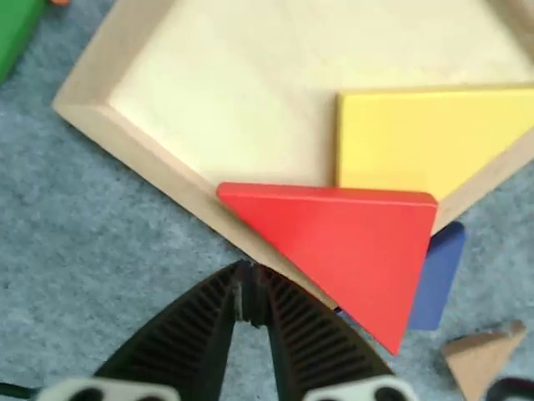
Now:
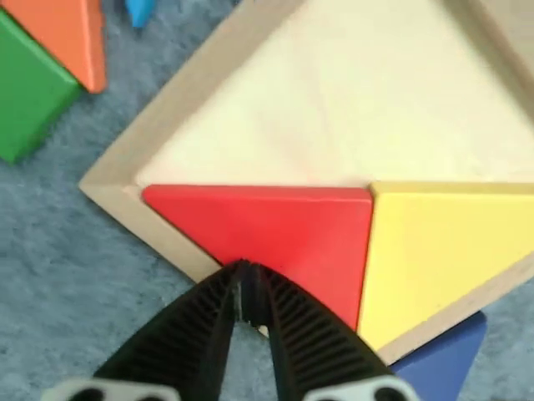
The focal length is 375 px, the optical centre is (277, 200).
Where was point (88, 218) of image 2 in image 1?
[69, 144]
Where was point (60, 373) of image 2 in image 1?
[61, 304]
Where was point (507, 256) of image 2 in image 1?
[481, 156]
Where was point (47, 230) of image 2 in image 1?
[33, 159]
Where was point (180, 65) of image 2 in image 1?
out of view
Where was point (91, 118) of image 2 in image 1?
[61, 37]
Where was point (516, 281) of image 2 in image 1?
[492, 184]
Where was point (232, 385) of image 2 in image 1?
hidden
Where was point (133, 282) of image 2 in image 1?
[120, 209]
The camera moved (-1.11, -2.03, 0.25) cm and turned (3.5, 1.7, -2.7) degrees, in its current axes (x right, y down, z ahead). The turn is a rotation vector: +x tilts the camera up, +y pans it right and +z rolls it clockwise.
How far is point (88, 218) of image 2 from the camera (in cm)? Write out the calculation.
Same point in image 1: (69, 144)
Lens distortion: small
Without the rotation = (69, 144) rotated by (-3.5, -1.7, 2.7) degrees = (58, 156)
Disparity in y = 156 - 218 = -62 px
Pixels from centre = 156 - 200 = -44 px
Depth = (focal length * move down - pixels from centre * move ahead) / disparity = (375 * (-2.03) - (-44) * 0.25) / (-62) = (-761.25 - (-11)) / (-62) = -750.25 / (-62) = 12.1 cm
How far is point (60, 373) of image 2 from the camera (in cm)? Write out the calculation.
Same point in image 1: (61, 304)
Lens distortion: small
Without the rotation = (61, 304) rotated by (-3.5, -1.7, 2.7) degrees = (36, 320)
Disparity in y = 320 - 373 = -53 px
Pixels from centre = 320 - 200 = 120 px
Depth = (focal length * move down - pixels from centre * move ahead) / disparity = (375 * (-2.03) - 120 * 0.25) / (-53) = (-761.25 - 30) / (-53) = -791.25 / (-53) = 14.9 cm
